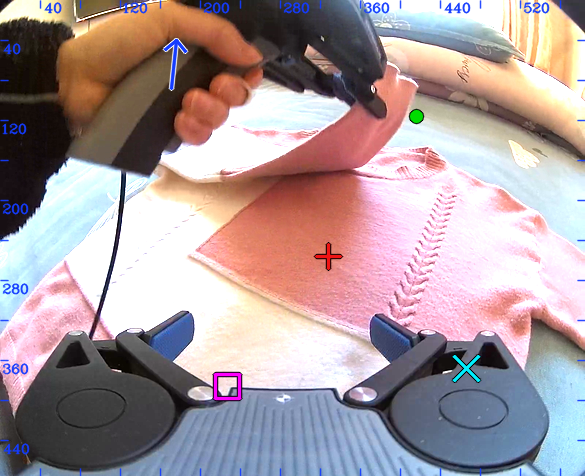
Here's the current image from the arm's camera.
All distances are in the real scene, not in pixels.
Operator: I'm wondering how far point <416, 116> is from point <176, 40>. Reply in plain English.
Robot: Going straight from point <176, 40> to point <416, 116> covers 50.6 centimetres.
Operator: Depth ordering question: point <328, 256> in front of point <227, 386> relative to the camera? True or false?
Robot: False.
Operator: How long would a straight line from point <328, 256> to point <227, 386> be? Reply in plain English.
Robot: The actual distance between point <328, 256> and point <227, 386> is close to 12.2 centimetres.
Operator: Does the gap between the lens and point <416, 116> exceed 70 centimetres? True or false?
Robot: False.
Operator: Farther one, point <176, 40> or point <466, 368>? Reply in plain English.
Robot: Of point <176, 40> and point <466, 368>, the more distant from the viewpoint is point <176, 40>.
